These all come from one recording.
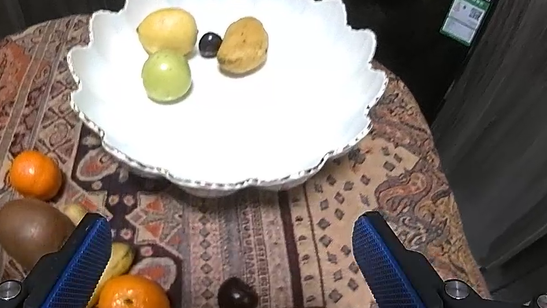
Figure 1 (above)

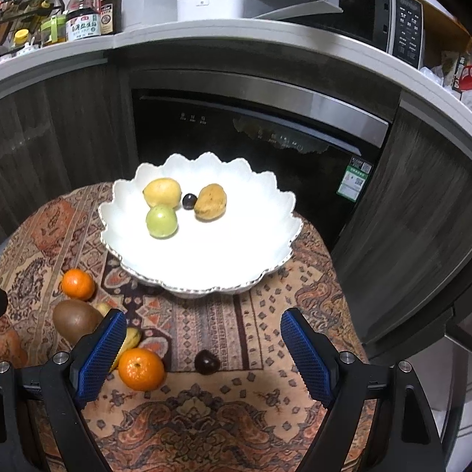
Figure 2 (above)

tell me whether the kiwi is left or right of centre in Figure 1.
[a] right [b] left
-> b
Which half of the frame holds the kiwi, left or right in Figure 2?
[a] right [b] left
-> b
